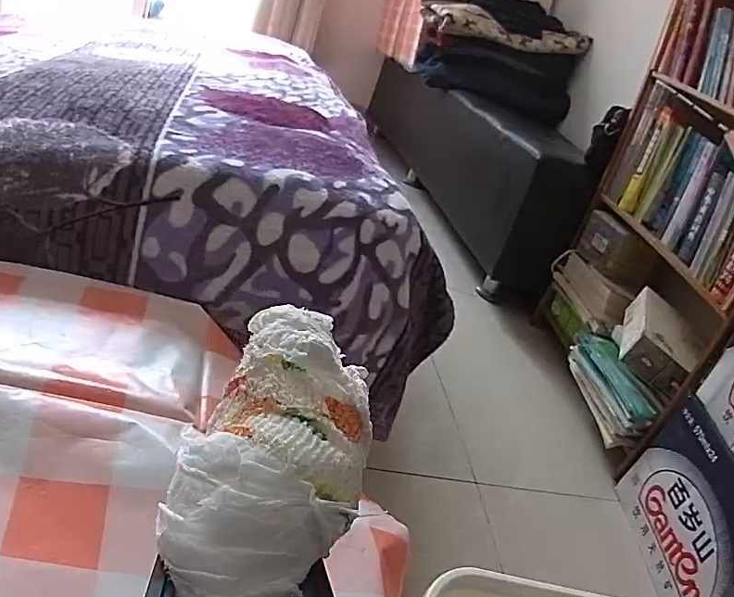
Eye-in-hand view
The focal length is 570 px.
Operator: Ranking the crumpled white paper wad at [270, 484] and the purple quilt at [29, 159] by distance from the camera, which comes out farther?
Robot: the purple quilt
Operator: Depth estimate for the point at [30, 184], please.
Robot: 46.0 cm
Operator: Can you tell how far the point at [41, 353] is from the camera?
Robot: 35.9 cm
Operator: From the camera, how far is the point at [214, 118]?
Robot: 67.3 cm
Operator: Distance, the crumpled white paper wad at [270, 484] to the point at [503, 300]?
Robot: 134.6 cm
